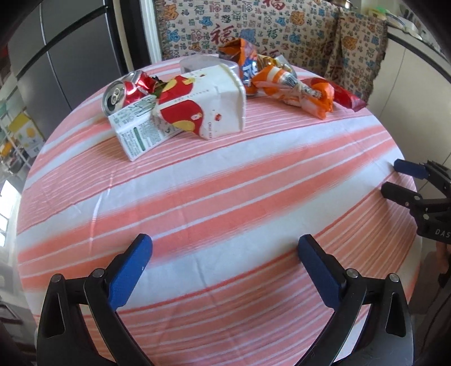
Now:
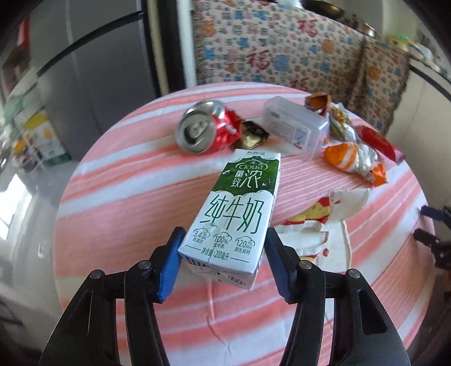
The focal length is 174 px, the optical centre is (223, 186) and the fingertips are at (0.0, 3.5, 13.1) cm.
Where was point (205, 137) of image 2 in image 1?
[119, 101]
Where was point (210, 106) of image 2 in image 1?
[131, 76]
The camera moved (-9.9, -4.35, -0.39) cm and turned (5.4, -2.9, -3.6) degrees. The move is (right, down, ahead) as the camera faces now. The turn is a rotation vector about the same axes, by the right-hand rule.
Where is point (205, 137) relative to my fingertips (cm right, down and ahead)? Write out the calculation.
Same point in image 1: (119, 101)
Lens distortion: too large to triangulate
Estimated depth ≈ 20.1 cm
Right of the camera ≈ -2.2 cm
Down from the camera ≈ -5.8 cm
Offset = (right, down, depth) - fingertips = (-2.2, -5.8, 20.1) - (0.0, 3.5, 13.1) = (-2.2, -9.3, 7.0) cm
Between the fingers? no
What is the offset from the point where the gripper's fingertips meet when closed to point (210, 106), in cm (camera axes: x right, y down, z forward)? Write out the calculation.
Same point in image 1: (131, 76)
Lens distortion: too large to triangulate
Estimated depth ≈ 21.4 cm
Right of the camera ≈ -1.8 cm
Down from the camera ≈ -10.5 cm
Offset = (right, down, depth) - fingertips = (-1.8, -10.5, 21.4) - (0.0, 3.5, 13.1) = (-1.8, -14.0, 8.3) cm
Between the fingers? no
